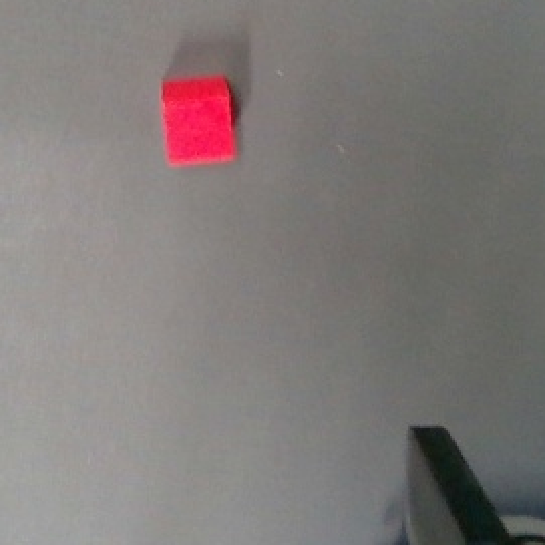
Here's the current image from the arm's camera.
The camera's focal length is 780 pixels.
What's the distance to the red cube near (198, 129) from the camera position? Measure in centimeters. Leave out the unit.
40.3

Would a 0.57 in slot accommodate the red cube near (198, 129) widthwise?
no

